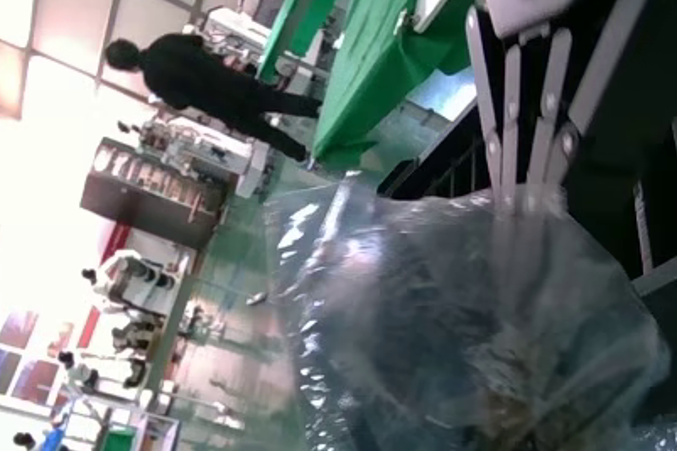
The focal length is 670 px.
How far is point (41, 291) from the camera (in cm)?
711.1
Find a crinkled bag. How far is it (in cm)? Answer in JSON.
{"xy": [476, 352], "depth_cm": 15.6}
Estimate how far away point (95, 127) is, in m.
7.593
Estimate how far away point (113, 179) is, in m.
7.076
